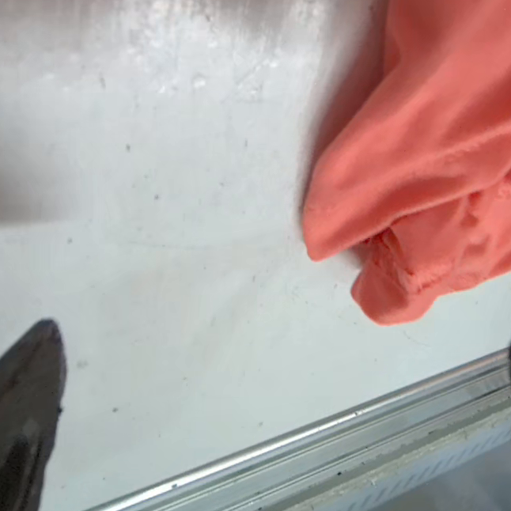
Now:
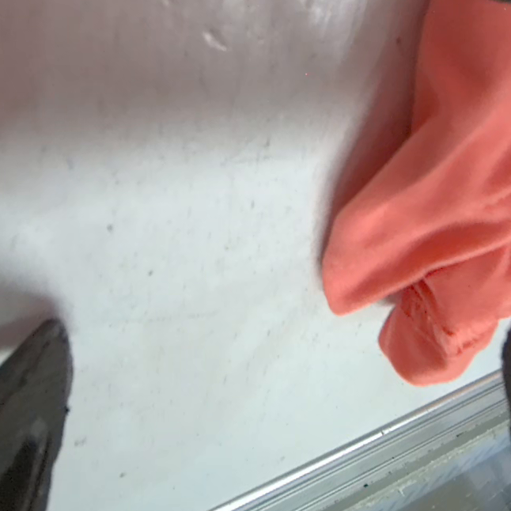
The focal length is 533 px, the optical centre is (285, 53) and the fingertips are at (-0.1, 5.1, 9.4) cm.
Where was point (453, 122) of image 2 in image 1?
[410, 71]
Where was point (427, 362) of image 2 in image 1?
[391, 302]
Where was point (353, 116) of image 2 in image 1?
[333, 73]
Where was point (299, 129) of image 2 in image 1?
[287, 78]
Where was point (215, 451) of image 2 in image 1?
[199, 402]
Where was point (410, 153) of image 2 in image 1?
[376, 99]
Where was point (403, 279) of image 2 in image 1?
[372, 226]
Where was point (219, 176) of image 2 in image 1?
[219, 113]
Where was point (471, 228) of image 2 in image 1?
[432, 181]
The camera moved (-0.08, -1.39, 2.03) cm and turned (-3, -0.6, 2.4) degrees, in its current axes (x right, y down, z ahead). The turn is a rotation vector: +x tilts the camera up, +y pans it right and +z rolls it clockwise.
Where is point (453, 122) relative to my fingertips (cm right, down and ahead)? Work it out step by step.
Same point in image 1: (410, 71)
Lens distortion: small
With the camera's turn undone = (410, 71) rotated by (3, 0.6, -2.4) degrees = (416, 38)
Shift in y = 38 - 122 = -84 px
Pixels from centre = 38 - 53 = -15 px
Depth = (focal length × move down - pixels from centre × move ahead) / shift = (533 × (-1.39) - (-15) × 2.03) / (-84) = (-740.87 - (-30.45)) / (-84) = -710.42 / (-84) = 8.5 cm
Right of the camera = (x - centre x) × depth / focal length = (453 - 285) × 8.5 / 533 = 2.7 cm
Down from the camera = (y - centre y) × depth / focal length = (122 - 53) × 8.5 / 533 = 1.1 cm
Offset = (right, down, depth) - fingertips = (2.7, 1.1, 8.5) - (-0.1, 5.1, 9.4) = (2.8, -4.0, -0.9) cm
If I closed now, would that point be between the fingertips? no
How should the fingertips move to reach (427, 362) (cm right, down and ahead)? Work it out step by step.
Same point in image 1: (391, 302)
Lens distortion: small
With the camera's turn undone = (391, 302) rotated by (3, 0.6, -2.4) degrees = (404, 265)
Shift in y = 265 - 362 = -97 px
Pixels from centre = 265 - 53 = 212 px
Depth = (focal length × move down - pixels from centre × move ahead) / shift = (533 × (-1.39) - 212 × 2.03) / (-97) = (-740.87 - 430.36) / (-97) = -1171.23 / (-97) = 12.1 cm
Right of the camera ≈ 3.2 cm
Down from the camera ≈ 6.6 cm
Offset = (right, down, depth) - fingertips = (3.2, 6.6, 12.1) - (-0.1, 5.1, 9.4) = (3.3, 1.5, 2.7) cm
If I closed now, would that point be between the fingertips? no
